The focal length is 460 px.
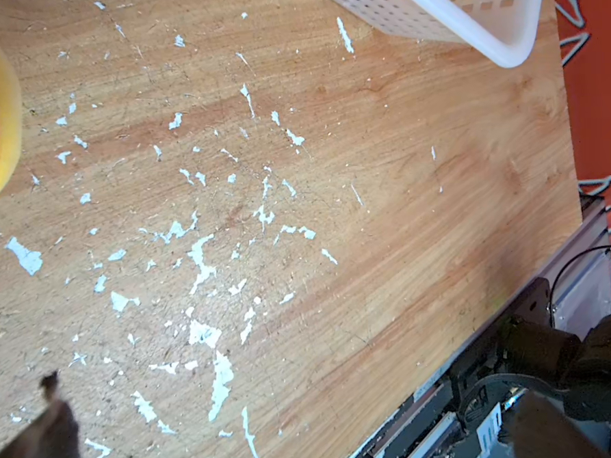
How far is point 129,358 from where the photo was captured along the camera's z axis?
0.260 meters

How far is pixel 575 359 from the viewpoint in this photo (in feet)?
1.522

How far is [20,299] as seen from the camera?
220 mm

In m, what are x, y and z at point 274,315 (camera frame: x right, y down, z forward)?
(-0.022, 0.053, 0.321)

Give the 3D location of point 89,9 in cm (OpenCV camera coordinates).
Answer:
(-11.3, -10.8, 22.2)

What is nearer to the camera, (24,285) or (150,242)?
(24,285)

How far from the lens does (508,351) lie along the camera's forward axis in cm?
51.2

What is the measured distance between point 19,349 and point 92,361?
0.119ft

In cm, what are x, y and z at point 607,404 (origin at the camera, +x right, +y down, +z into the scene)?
(26.5, 14.0, 44.4)

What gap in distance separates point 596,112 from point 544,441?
699 mm

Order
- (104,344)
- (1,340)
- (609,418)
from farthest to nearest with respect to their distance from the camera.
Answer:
(609,418) → (104,344) → (1,340)

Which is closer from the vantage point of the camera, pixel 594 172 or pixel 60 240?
pixel 60 240

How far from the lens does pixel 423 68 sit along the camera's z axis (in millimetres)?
402

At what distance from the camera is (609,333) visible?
456mm

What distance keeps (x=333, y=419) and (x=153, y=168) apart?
0.738ft

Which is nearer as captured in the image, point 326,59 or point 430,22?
point 430,22

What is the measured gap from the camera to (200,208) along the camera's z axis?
277 millimetres

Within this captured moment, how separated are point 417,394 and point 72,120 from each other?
1.167 ft

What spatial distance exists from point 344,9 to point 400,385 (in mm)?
296

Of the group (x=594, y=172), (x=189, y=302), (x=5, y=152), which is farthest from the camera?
(x=594, y=172)

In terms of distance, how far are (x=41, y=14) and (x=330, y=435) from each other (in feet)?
1.061

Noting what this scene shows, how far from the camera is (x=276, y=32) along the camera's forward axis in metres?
0.298

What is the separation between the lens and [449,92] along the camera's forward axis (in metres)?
0.429
